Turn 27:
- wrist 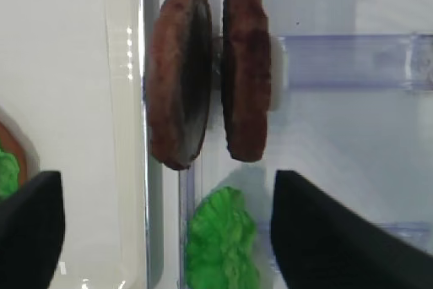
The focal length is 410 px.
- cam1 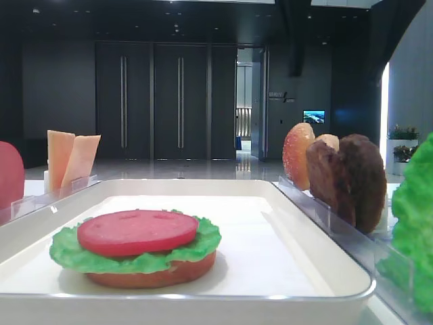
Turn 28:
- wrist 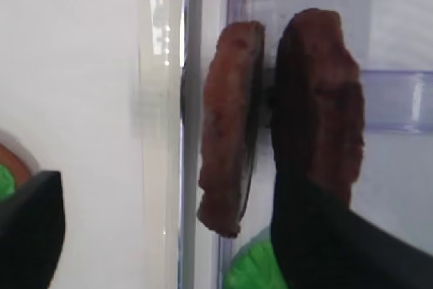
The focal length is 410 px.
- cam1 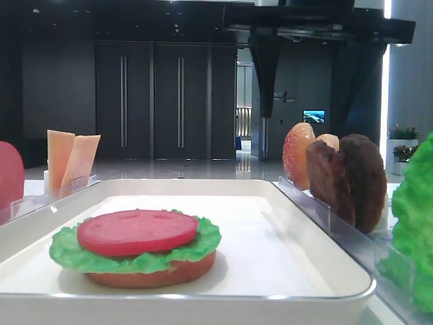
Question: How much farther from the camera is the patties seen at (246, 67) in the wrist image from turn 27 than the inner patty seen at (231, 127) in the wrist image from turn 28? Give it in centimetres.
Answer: 2.5

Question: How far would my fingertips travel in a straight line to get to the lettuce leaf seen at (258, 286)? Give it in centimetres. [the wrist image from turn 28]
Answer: 14.3

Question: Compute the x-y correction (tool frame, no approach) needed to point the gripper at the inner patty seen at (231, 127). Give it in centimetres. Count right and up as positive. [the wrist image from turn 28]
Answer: [2.2, 1.1]

